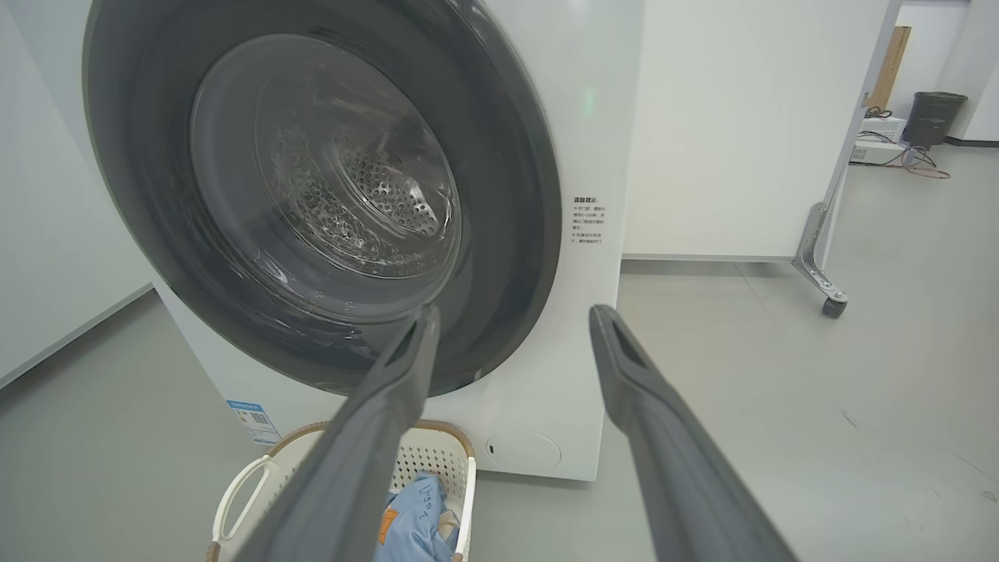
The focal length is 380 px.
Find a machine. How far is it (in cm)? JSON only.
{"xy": [362, 149], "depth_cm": 39.6}
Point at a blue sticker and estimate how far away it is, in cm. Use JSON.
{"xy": [247, 410], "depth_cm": 60.6}
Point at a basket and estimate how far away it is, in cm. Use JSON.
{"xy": [435, 447], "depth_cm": 55.1}
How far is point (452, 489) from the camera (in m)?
0.548
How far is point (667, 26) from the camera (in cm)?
78.9
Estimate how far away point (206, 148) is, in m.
0.396
